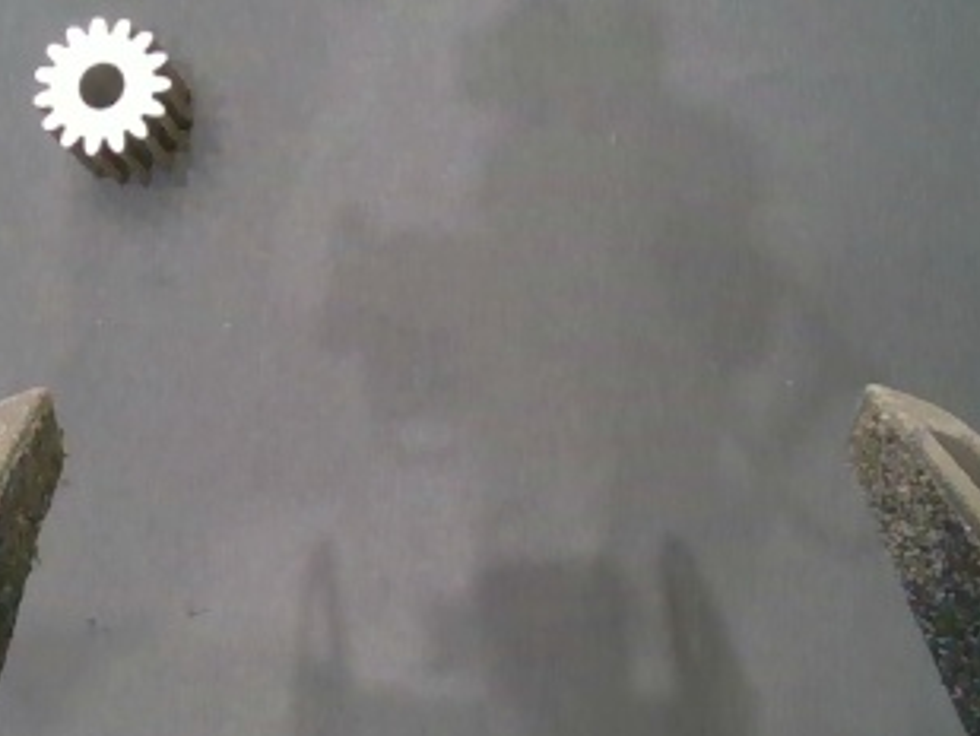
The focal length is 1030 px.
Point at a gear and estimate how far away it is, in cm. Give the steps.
Pixel: (115, 96)
Endpoints: (65, 42), (166, 160)
Apparent size = √((166 − 65)² + (160 − 42)²) = 155 px
True size ≈ 4.4 cm
Depth = focal length × true size ÷ apparent size = 1030 × 4.4 ÷ 155 = 29.2 cm
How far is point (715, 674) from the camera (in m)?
0.297
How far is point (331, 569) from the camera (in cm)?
31.3
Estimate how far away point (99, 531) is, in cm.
32.2
